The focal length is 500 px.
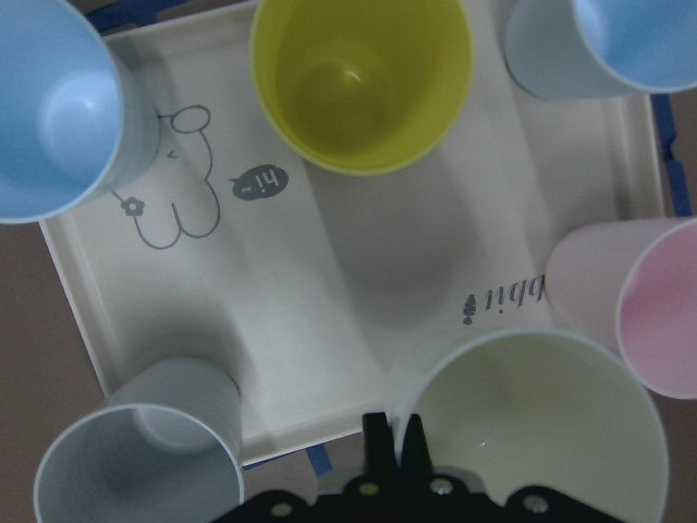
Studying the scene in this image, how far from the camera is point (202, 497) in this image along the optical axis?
23.0 centimetres

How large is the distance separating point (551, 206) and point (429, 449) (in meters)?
0.15

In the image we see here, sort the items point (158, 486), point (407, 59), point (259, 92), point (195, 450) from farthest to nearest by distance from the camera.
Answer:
point (195, 450), point (158, 486), point (407, 59), point (259, 92)

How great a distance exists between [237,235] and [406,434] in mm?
148

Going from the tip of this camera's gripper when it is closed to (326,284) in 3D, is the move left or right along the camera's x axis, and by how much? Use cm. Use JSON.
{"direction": "left", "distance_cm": 2.6}

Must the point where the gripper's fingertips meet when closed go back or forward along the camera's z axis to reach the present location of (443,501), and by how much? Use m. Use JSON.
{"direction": "back", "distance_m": 0.051}

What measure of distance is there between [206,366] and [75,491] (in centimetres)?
7.6

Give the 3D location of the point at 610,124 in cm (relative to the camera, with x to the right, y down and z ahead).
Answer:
(13.7, -7.3, 26.7)

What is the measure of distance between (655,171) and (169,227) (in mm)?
254

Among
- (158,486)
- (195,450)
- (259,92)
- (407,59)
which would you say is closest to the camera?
(259,92)

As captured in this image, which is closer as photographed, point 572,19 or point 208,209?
point 572,19

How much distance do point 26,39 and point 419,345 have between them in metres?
0.19

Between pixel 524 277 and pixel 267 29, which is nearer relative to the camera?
pixel 267 29

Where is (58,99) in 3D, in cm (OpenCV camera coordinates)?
(-13.5, -7.5, 23.1)

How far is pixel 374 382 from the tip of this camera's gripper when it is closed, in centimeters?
11.7

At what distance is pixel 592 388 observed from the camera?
17.3cm

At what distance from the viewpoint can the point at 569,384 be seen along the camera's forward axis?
0.593 ft

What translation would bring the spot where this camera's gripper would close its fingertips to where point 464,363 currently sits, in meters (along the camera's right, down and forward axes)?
(0.034, -0.017, 0.046)

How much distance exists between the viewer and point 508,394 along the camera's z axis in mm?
204

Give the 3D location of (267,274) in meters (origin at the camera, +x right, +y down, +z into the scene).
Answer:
(-0.043, 0.005, 0.260)

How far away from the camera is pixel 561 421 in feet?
0.61

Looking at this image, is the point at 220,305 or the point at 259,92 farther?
the point at 220,305

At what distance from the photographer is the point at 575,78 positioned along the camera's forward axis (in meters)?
0.20

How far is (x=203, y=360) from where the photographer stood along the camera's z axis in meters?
0.26

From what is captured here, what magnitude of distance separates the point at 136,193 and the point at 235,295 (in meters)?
0.07

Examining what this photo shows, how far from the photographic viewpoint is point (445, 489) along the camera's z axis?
112 mm

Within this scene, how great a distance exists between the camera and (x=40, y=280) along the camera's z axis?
24.8 cm
